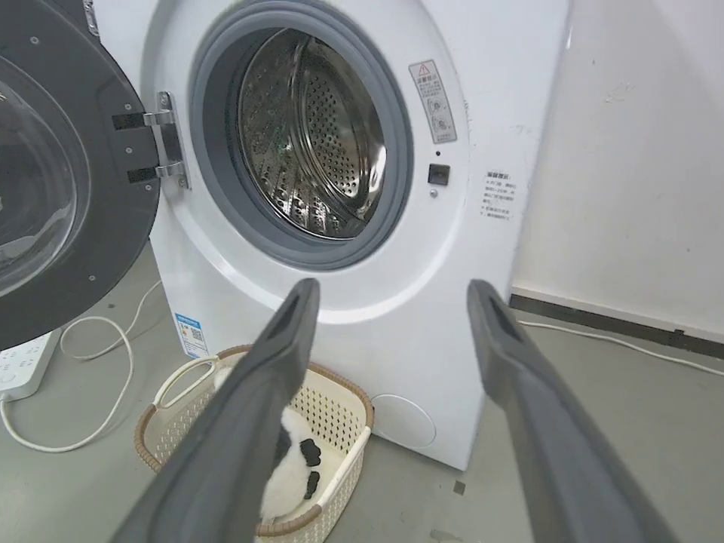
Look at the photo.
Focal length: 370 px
The scene depth at the white wall at (x=692, y=151) is 665 millimetres.
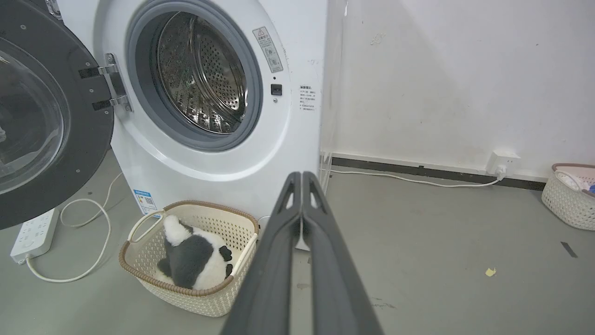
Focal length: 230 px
The scene depth at the spot at (x=440, y=308) is 548 millimetres.
